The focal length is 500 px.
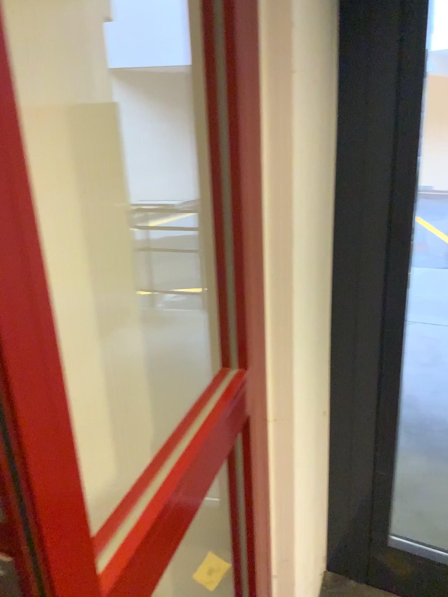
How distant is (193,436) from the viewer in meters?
0.71

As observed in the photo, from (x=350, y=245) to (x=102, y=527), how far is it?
1014 millimetres

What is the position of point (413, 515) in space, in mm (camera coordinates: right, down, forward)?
(769, 905, 2006)

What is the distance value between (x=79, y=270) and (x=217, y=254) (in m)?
0.53

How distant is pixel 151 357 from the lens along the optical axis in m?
1.15

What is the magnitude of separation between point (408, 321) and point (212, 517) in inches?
92.9

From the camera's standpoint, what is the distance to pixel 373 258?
4.43 feet

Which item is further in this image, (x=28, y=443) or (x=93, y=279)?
(x=93, y=279)

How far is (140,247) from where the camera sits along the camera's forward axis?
1.07m

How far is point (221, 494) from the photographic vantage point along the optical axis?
114 cm

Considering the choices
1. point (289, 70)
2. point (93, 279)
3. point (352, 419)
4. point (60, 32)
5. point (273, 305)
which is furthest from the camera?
point (352, 419)

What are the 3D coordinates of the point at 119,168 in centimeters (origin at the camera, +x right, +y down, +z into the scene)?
(-22, -26, 105)

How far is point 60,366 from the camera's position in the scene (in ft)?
4.22

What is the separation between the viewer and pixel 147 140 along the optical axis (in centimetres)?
99

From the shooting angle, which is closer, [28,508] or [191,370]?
[28,508]

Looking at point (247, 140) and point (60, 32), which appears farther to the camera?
point (60, 32)

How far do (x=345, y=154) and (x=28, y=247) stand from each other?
3.65 ft

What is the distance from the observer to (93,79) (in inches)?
42.8

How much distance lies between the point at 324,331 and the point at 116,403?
24.1 inches

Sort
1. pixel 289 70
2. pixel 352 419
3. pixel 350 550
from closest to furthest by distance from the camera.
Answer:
pixel 289 70 → pixel 352 419 → pixel 350 550

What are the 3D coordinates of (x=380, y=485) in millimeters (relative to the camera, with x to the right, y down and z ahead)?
(493, 605, 1552)

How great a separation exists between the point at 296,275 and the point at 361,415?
69 centimetres

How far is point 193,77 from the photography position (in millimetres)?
925
